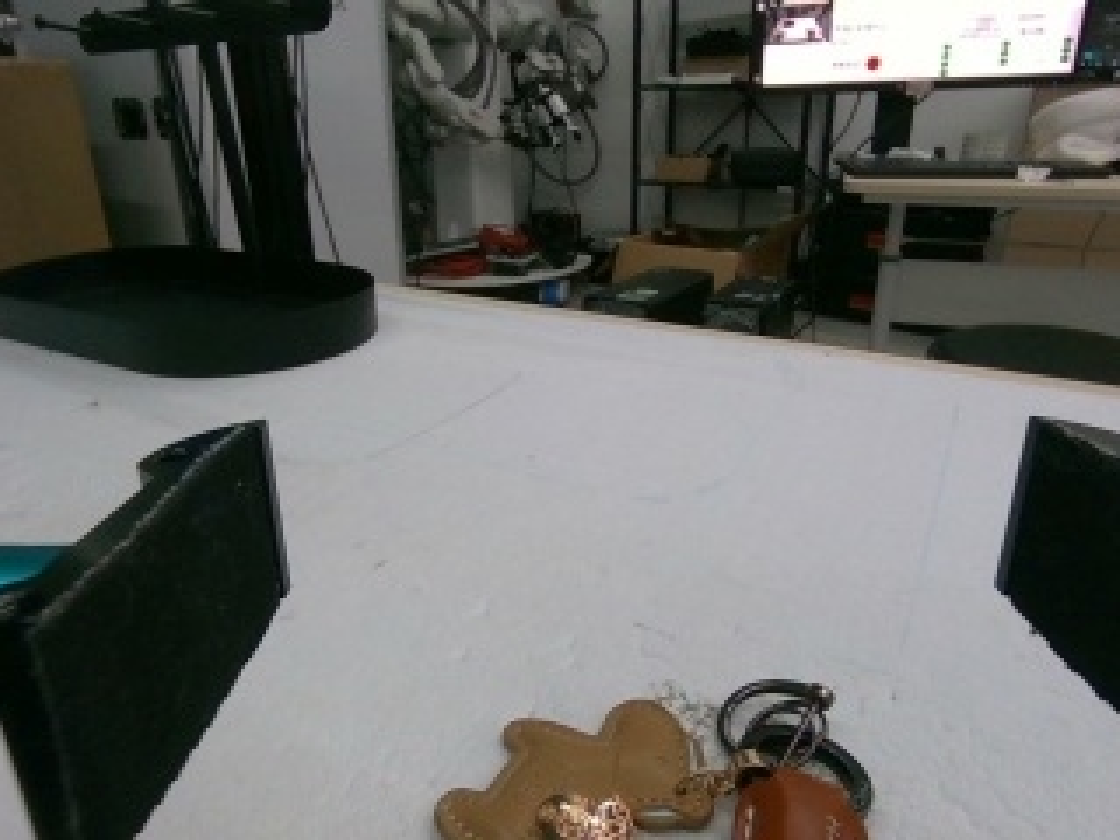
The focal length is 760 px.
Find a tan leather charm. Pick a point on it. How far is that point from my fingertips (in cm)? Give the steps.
Where the fingertips would meet: pixel (620, 463), depth ≈ 11.2 cm
Tan leather charm: pixel (792, 806), depth ≈ 14.1 cm
Ahead = object depth − fingertip depth = 14.1 − 11.2 = 2.9 cm
Right of the fingertips ≈ 3.5 cm
Down from the fingertips ≈ 6.6 cm
Distance = √(ahead² + right² + down²) = √(2.9² + 3.5² + 6.6²) = 8.0 cm
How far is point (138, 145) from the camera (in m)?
2.10
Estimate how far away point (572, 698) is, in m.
0.18
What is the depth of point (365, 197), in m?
2.70
